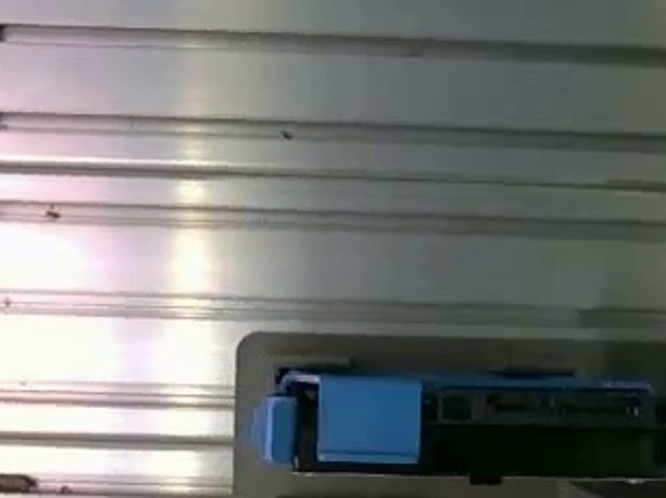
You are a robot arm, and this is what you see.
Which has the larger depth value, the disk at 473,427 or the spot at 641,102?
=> spot at 641,102
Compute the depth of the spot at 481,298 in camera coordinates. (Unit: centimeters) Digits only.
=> 38.0
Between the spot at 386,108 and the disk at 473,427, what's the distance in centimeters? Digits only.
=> 20.2
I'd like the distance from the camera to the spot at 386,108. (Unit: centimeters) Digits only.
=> 38.9
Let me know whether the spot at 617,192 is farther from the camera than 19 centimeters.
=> Yep.
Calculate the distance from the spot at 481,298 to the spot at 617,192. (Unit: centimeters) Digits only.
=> 7.8
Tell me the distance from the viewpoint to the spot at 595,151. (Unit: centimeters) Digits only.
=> 39.0
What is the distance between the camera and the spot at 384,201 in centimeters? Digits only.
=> 38.4
